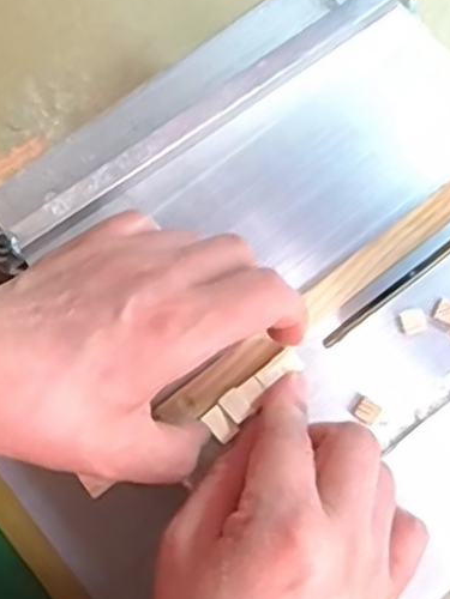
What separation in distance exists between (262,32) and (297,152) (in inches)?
2.52

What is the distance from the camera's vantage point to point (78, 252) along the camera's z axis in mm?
313

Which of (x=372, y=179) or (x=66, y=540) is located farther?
(x=66, y=540)

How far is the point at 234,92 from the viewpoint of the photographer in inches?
14.47

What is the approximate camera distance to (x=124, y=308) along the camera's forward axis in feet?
0.932

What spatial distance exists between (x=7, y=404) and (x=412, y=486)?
18.8 cm

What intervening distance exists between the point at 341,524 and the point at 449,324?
12.5 centimetres

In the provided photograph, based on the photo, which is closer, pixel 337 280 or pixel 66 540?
pixel 337 280

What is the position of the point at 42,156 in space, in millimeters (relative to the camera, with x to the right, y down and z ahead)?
(-88, -69, 369)

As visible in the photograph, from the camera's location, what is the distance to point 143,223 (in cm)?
33.9

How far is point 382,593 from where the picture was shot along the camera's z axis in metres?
0.304

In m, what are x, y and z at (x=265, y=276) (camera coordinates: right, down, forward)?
(0.015, -0.009, 0.313)

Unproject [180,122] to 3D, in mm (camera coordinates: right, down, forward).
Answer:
(-21, -82, 362)

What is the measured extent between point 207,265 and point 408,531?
13.1 centimetres

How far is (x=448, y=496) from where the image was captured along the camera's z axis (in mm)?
359

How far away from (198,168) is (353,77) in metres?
0.091

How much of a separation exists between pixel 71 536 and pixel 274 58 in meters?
0.460

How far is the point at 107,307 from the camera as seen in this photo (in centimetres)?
28.7

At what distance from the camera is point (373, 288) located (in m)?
0.374

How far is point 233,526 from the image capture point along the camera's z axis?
0.282m
